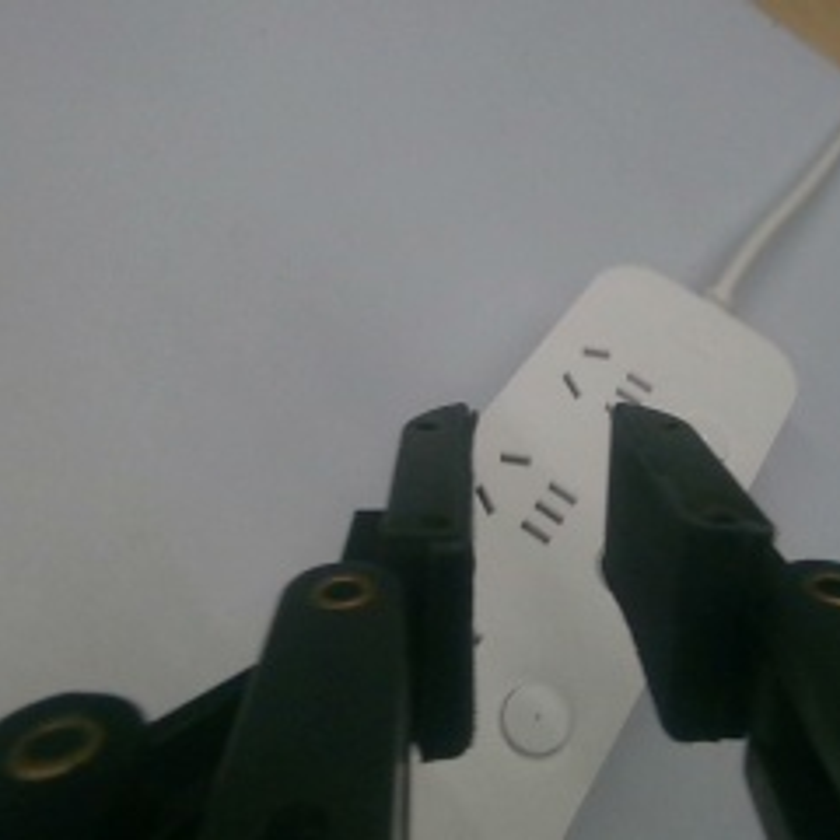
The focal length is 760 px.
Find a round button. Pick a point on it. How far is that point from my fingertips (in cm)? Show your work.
Where the fingertips would meet: at (517, 464), depth ~ 11.2 cm
Round button: at (533, 712), depth ~ 15.8 cm
Forward = object depth - fingertip depth = 15.8 - 11.2 = 4.6 cm
Right of the fingertips ~ 0.7 cm
Down from the fingertips ~ 5.4 cm
Distance = sqrt(forward**2 + right**2 + down**2) = sqrt(4.6**2 + 0.7**2 + 5.4**2) = 7.1 cm
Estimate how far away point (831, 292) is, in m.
0.281
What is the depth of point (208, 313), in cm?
23.3
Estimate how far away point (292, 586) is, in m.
0.072
